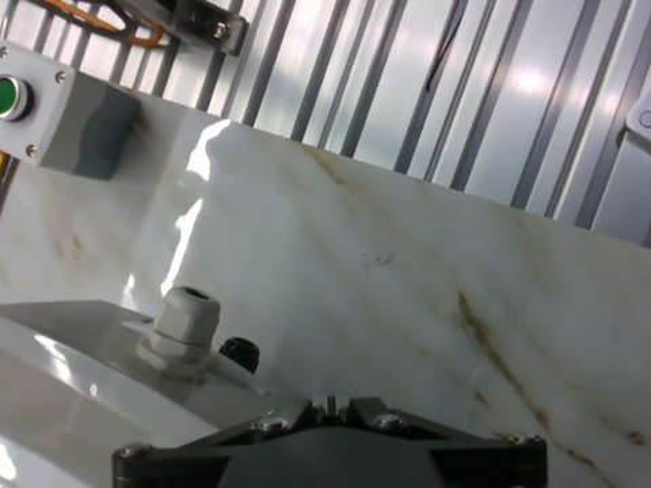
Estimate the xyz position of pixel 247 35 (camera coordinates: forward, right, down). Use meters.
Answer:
(0.453, -0.057, -0.153)

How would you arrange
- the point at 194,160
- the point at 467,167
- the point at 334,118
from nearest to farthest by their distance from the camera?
the point at 467,167
the point at 334,118
the point at 194,160

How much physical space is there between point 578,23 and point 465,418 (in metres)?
0.260

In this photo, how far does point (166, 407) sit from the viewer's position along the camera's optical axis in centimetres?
23.1

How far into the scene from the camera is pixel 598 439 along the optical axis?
0.365 meters

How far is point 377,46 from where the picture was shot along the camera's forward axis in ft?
1.387

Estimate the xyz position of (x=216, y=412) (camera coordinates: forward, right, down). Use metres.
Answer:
(0.238, -0.042, 0.065)

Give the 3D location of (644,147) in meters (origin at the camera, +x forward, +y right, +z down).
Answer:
(0.366, 0.192, -0.058)

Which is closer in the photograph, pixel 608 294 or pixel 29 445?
pixel 29 445

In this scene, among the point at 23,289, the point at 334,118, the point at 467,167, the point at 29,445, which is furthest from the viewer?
the point at 23,289

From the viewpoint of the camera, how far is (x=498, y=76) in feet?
1.307

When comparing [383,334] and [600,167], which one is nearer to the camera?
[600,167]

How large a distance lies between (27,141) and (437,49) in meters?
0.280

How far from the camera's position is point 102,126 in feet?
1.459

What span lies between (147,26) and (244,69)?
0.289 ft

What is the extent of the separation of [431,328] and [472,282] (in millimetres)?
40

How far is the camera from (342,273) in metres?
0.420

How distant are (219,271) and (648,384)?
289 mm

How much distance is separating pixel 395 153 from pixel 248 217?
0.376 feet

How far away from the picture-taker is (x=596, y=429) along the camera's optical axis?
366 millimetres

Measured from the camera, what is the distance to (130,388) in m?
0.235

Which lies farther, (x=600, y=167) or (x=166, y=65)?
(x=166, y=65)

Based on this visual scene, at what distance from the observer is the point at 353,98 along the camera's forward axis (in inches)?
16.76
